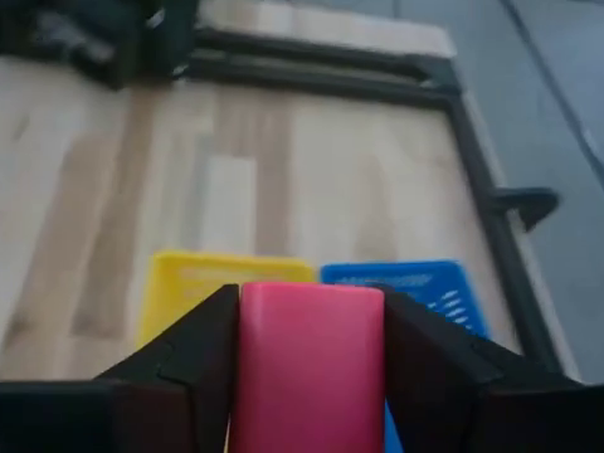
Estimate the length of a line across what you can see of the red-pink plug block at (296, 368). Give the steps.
True size: about 3.1 cm
Endpoints: (238, 368), (383, 368)
Apparent size = 383 - 238 = 145 px
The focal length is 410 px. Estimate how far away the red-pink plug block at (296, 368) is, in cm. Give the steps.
Depth = focal length * true size / apparent size = 410 * 3.1 / 145 = 8.8 cm
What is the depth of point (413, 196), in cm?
41.4
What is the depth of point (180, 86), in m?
0.447
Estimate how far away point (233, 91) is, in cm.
45.6
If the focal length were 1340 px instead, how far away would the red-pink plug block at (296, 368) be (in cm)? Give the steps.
Depth = focal length * true size / apparent size = 1340 * 3.1 / 145 = 28.6 cm
